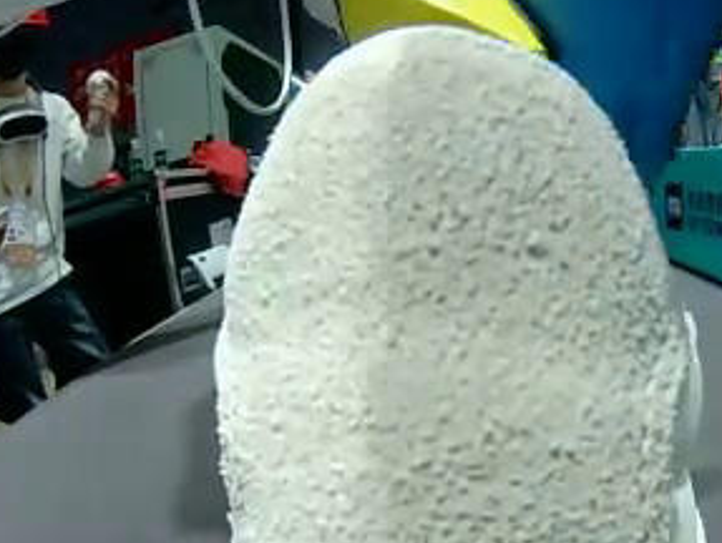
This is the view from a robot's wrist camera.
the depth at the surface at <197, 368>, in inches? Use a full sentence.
The camera is separated from the surface at <197, 368> by 16.2 inches.
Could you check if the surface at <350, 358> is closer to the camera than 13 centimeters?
Yes.
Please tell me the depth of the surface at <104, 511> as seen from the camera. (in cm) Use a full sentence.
Seen from the camera, the surface at <104, 511> lies at a depth of 20.9 centimeters.
